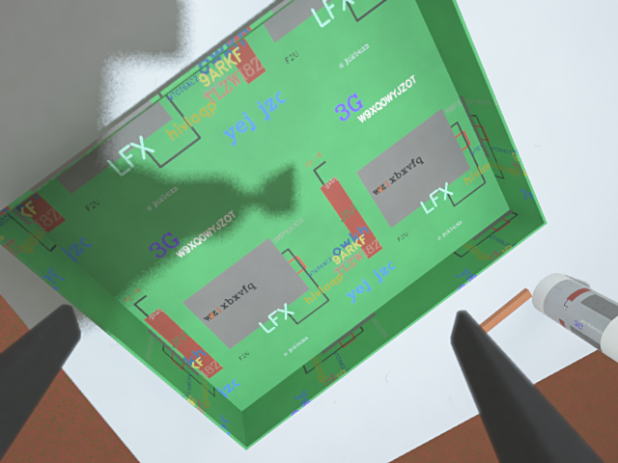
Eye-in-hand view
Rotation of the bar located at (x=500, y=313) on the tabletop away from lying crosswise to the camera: 37 deg
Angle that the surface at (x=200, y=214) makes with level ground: 0 deg
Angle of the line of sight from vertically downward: 24 deg
